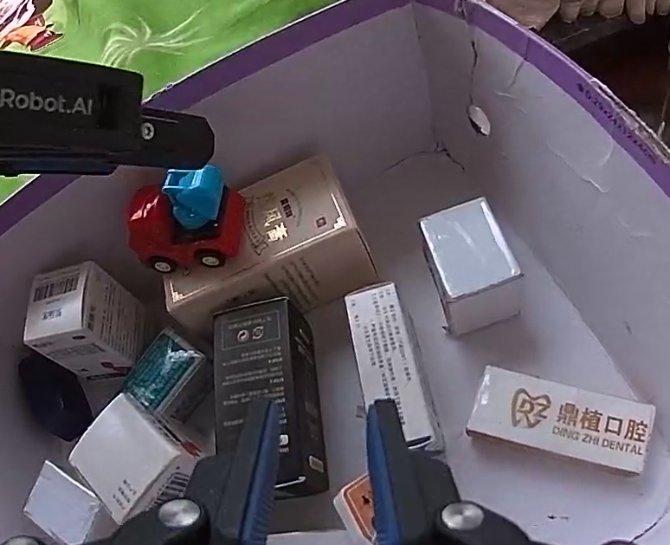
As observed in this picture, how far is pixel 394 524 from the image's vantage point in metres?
0.078

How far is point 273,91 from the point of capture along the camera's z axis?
0.768ft

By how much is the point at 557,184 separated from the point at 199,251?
159 mm

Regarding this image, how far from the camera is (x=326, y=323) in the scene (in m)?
0.265

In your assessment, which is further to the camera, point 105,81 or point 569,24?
point 569,24

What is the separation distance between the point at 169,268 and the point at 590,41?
99.5 centimetres

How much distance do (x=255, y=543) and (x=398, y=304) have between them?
0.525ft

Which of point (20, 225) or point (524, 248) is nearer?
point (20, 225)

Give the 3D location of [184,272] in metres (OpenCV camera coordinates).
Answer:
(-0.071, 0.000, 0.244)

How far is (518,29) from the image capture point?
17.8 cm

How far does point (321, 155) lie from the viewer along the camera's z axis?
0.849 feet

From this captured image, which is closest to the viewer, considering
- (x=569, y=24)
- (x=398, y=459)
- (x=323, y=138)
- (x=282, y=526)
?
(x=398, y=459)

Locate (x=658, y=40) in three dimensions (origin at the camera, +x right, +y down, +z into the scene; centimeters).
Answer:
(69.3, -49.5, 90.8)

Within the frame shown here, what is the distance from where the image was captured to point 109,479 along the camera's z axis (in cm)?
18.1

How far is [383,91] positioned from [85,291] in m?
0.177

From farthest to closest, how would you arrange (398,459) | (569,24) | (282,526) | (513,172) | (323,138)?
1. (569,24)
2. (323,138)
3. (513,172)
4. (282,526)
5. (398,459)

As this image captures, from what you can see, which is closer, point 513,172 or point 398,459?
point 398,459

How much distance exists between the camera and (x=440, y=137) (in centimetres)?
29.6

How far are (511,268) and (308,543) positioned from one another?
0.139 m

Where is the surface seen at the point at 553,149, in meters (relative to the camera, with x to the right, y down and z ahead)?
(0.089, -0.050, 0.200)

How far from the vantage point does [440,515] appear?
77 mm

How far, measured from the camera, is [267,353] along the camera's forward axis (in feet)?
0.746

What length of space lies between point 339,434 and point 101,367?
13.0 centimetres
